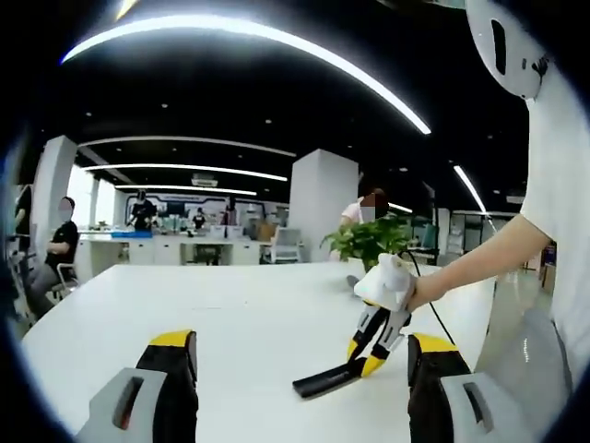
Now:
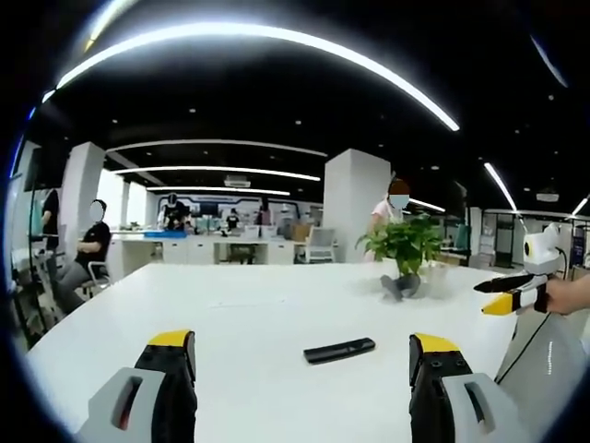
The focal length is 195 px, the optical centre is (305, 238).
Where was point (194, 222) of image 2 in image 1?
[161, 222]
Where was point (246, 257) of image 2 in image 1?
[212, 258]
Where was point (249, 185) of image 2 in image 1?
[216, 185]
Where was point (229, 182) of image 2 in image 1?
[196, 181]
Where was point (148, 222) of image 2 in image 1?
[116, 222]
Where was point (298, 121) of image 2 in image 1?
[268, 120]
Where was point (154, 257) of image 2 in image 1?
[121, 259]
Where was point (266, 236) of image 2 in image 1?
[232, 237]
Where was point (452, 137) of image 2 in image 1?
[422, 140]
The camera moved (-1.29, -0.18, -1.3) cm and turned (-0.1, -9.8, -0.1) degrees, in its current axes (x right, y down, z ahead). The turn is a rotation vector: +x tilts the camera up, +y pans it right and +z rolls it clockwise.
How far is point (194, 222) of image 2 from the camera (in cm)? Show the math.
In image 1: (161, 222)
Lens distortion: too large to triangulate
Depth: about 455.7 cm
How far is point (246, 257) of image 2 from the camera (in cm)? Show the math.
In image 1: (212, 258)
Lens distortion: too large to triangulate
Depth: about 350.9 cm
